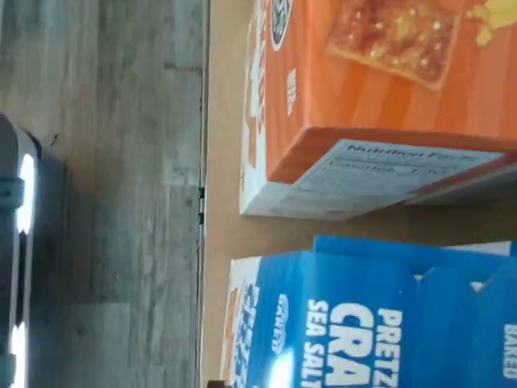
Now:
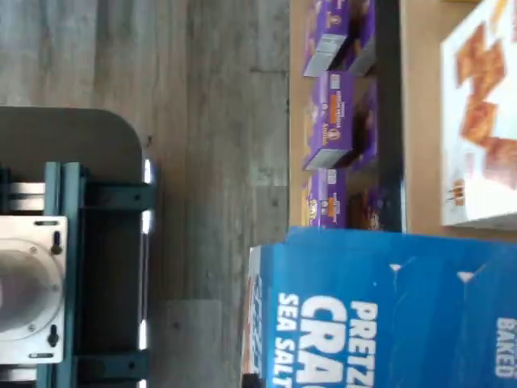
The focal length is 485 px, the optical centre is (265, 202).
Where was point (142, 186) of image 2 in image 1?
[15, 181]
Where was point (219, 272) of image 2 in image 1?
[128, 273]
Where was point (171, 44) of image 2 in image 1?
[81, 38]
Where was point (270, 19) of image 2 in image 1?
[186, 15]
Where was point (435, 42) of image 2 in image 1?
[242, 23]
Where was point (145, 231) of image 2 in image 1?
[24, 230]
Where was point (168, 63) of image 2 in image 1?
[77, 57]
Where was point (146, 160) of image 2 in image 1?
[26, 155]
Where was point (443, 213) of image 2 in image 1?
[239, 201]
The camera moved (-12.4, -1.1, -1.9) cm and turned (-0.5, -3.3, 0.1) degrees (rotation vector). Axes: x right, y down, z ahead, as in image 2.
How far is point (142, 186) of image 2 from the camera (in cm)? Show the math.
In image 1: (15, 181)
Lens distortion: small
Corrected for the turn = (15, 181) rotated by (0.5, 3.3, -0.1) degrees = (49, 178)
Shift in x = 49 - 142 = -93 px
Pixels from centre = 49 - 265 = -216 px
Depth = (focal length * move right - pixels from centre * move ahead) / shift = (485 * (-12.4) - (-216) * (-1.9)) / (-93) = (-6014 - 410.4) / (-93) = -6424.4 / (-93) = 69.1 cm
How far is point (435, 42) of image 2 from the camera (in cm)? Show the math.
In image 1: (242, 23)
Lens distortion: small
Corrected for the turn = (242, 23) rotated by (0.5, 3.3, -0.1) degrees = (270, 18)
Shift in x = 270 - 435 = -165 px
Pixels from centre = 270 - 265 = 5 px
Depth = (focal length * move right - pixels from centre * move ahead) / shift = (485 * (-12.4) - 5 * (-1.9)) / (-165) = (-6014 - (-9.5)) / (-165) = -6004.5 / (-165) = 36.4 cm
